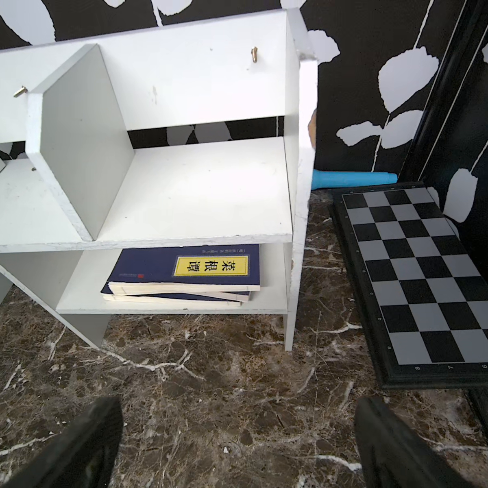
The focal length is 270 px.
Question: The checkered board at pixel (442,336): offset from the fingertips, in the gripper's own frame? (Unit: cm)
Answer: 27.8 centimeters right, 17.1 centimeters down, 22.1 centimeters forward

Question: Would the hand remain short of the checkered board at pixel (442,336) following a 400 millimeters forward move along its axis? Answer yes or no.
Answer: no

